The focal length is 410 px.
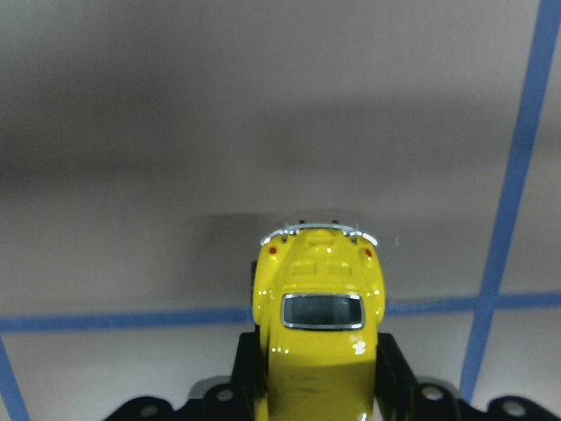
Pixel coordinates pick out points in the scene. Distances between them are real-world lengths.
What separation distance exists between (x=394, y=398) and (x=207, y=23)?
0.144m

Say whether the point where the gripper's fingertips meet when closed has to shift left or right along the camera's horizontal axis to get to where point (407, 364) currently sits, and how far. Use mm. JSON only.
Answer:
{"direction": "right", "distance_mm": 24}

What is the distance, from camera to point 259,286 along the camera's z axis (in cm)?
13.6

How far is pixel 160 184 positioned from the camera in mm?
179

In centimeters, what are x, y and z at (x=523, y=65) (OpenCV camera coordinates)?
(10.0, -6.1, 16.9)

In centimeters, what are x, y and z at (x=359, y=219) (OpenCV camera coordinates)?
(3.6, 0.4, 19.3)

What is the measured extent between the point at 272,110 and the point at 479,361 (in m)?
0.186

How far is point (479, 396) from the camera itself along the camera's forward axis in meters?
0.245

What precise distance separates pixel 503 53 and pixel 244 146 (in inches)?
4.48

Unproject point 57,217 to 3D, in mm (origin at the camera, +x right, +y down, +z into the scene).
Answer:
(-102, 2, 183)

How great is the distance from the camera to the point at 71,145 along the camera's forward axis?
0.170m

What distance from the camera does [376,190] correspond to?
0.615 feet

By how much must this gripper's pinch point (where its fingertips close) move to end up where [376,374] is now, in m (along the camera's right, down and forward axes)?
(0.017, -0.006, -0.031)

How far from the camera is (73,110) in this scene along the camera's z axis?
0.165 metres

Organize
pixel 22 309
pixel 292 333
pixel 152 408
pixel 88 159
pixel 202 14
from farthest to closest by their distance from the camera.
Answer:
1. pixel 22 309
2. pixel 88 159
3. pixel 202 14
4. pixel 292 333
5. pixel 152 408

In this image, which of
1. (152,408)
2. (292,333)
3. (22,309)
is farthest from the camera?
(22,309)

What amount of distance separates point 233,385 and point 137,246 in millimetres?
101

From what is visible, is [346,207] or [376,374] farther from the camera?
[346,207]

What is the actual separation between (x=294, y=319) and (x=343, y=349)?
0.017 metres

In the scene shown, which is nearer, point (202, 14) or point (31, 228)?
point (202, 14)

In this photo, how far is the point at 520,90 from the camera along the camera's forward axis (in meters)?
0.173

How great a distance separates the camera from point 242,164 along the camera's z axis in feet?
0.582

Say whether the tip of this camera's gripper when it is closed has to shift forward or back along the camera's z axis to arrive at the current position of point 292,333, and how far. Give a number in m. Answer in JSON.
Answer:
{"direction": "back", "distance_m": 0.035}

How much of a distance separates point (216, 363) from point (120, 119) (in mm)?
137

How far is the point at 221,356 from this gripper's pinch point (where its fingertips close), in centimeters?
8.0

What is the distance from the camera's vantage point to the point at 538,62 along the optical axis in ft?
0.553
